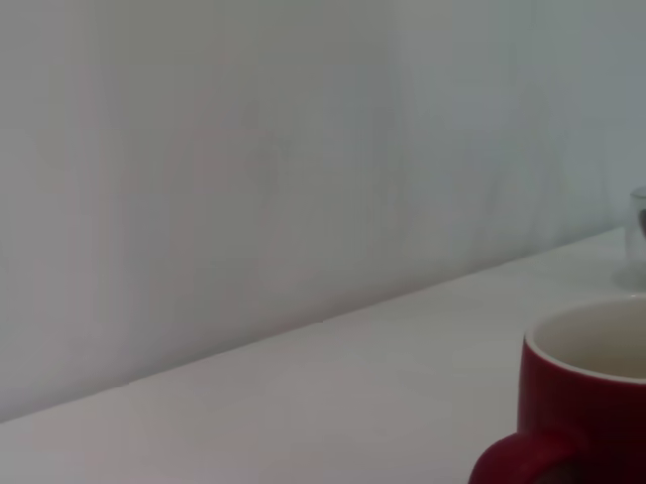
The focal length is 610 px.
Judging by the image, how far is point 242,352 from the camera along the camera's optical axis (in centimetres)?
54.3

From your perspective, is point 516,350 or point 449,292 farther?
point 449,292

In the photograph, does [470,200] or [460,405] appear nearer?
[460,405]

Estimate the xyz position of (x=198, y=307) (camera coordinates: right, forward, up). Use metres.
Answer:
(-0.102, 0.531, -0.054)

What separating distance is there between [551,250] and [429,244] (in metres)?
0.179

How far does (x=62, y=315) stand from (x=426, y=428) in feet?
0.928

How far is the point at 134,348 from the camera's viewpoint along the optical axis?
0.508 metres

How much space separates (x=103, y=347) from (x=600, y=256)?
52.1cm

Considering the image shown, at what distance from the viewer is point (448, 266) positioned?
66.8cm

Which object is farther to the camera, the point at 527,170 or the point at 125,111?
the point at 527,170

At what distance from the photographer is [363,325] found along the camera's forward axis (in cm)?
57.2

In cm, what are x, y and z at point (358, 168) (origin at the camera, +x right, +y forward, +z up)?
(4.1, 58.9, 7.3)

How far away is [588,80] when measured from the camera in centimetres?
72.4

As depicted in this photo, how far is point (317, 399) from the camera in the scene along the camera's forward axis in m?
0.440

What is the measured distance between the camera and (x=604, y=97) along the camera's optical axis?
74.2cm

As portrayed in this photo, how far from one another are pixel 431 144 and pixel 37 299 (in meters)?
0.392

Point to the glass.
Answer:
[638, 237]

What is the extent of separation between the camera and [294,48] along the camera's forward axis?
0.534 meters
